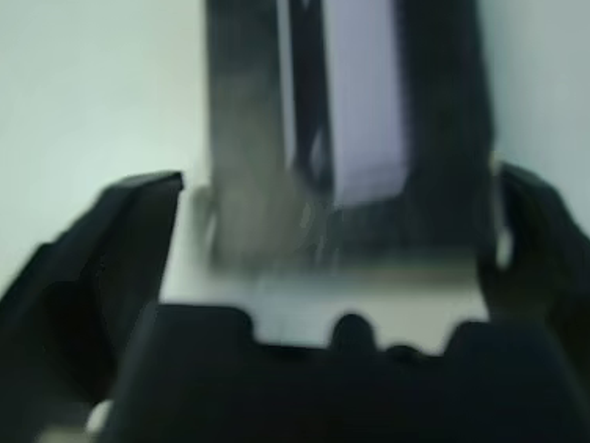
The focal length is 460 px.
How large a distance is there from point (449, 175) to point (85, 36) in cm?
10.7

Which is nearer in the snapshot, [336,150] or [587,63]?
[336,150]

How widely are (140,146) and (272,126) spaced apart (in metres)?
0.046

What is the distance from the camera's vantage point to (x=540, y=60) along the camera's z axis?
12.2cm

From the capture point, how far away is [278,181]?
3.89 inches

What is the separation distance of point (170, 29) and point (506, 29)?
92mm

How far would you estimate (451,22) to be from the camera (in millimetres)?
100

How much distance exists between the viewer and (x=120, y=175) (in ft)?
0.420

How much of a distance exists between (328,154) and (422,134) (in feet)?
0.067

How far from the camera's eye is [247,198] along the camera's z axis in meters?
0.099

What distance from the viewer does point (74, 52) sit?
133 millimetres

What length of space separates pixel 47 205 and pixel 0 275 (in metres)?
0.022

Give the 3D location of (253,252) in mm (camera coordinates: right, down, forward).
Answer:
(-9, 6, 97)

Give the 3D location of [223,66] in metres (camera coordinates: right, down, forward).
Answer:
(-0.016, -0.034, 0.104)

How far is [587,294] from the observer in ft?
0.234

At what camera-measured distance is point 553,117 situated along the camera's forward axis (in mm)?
120

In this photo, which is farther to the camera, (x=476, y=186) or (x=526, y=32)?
(x=526, y=32)

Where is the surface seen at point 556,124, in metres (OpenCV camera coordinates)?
(0.070, -0.026, 0.120)

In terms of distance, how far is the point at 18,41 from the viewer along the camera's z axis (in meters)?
0.135

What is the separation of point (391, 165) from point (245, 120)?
0.033m

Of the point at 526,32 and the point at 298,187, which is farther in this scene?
the point at 526,32
